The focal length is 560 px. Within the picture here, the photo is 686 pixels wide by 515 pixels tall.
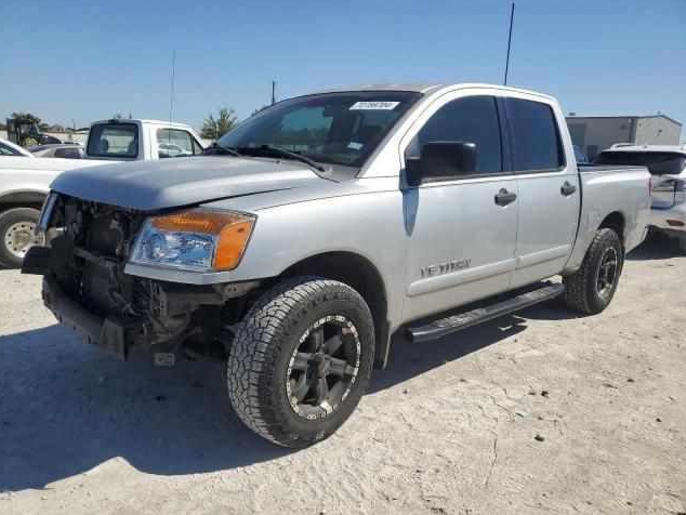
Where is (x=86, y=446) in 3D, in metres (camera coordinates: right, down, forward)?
(-1.31, 0.96, 2.83)

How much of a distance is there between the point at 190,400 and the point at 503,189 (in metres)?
2.42

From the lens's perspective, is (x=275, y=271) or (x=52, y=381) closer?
(x=275, y=271)

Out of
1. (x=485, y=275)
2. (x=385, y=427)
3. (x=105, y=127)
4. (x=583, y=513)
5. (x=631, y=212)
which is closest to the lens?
(x=583, y=513)

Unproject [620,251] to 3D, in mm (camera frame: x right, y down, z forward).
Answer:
(2720, -58, 5467)

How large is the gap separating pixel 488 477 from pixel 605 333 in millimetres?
2747

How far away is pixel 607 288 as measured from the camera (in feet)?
18.1

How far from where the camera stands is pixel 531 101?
14.6ft

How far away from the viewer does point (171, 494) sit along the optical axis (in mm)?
2473

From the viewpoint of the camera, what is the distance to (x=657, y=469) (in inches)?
111

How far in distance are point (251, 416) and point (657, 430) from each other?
7.65ft

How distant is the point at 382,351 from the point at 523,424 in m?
0.91

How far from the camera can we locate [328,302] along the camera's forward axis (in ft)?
9.05

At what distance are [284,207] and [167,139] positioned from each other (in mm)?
5790

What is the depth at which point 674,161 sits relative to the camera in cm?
870

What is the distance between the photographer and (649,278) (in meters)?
7.15

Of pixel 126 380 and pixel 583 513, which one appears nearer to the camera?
pixel 583 513

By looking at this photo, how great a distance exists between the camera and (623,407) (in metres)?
3.47

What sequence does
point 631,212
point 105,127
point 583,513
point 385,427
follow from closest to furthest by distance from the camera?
1. point 583,513
2. point 385,427
3. point 631,212
4. point 105,127

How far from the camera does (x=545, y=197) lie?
13.7 feet

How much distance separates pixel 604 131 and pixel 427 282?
40897mm

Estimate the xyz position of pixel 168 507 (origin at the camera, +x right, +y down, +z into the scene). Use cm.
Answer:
(-75, 107, 239)
